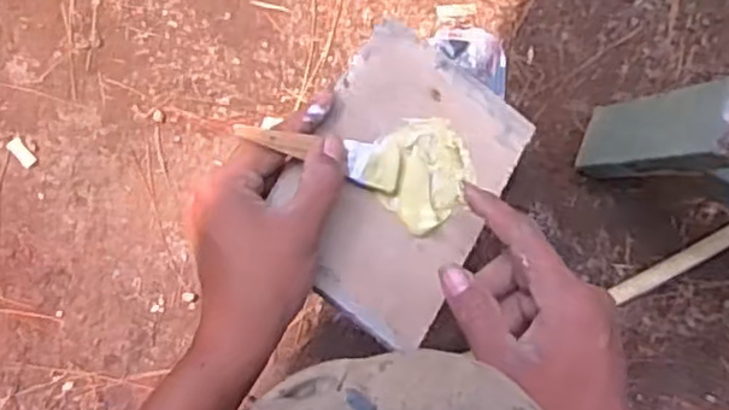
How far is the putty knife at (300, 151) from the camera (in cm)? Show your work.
Edge pixels: (233, 126), (395, 190)
Physical size across the line of sight ≈ 10.3 cm
Size in the image = sqrt((395 - 233)^2 + (190 - 126)^2) = 174 px
Focal length ≈ 790 px
Depth = focal length * physical size / size in the image = 790 * 10.3 / 174 = 46.8 cm
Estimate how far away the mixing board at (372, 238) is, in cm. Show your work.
Edge pixels: (466, 71), (326, 299)
Physical size across the line of sight ≈ 16.9 cm
Size in the image = sqrt((466 - 326)^2 + (299 - 71)^2) = 268 px
Depth = focal length * physical size / size in the image = 790 * 16.9 / 268 = 49.8 cm
